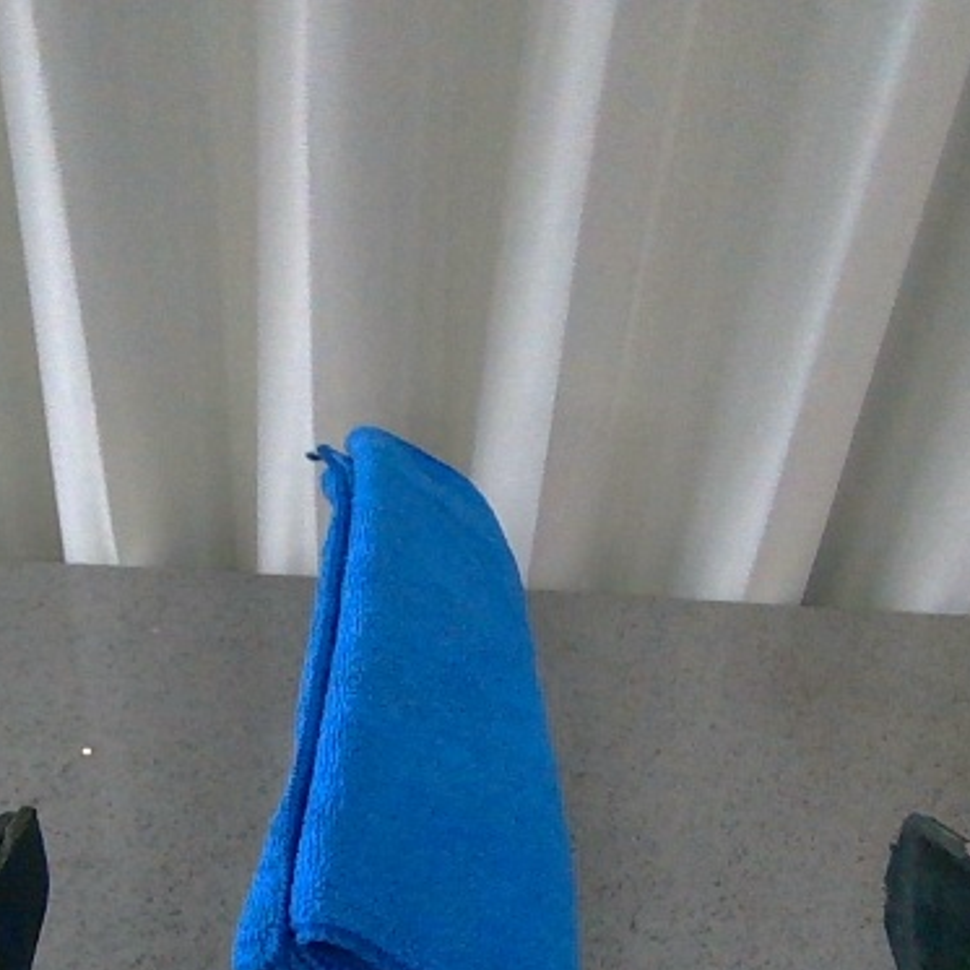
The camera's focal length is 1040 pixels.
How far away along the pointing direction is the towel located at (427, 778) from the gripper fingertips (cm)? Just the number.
18.3

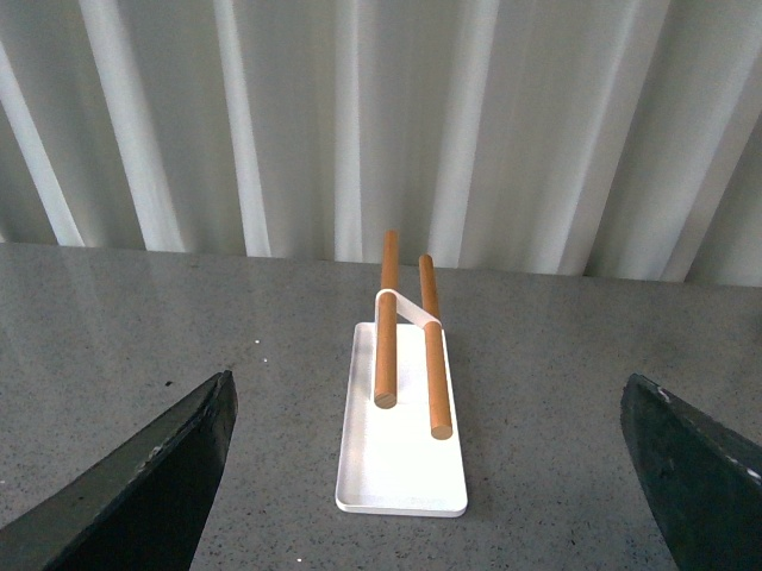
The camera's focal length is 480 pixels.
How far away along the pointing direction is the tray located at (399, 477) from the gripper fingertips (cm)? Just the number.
19.3

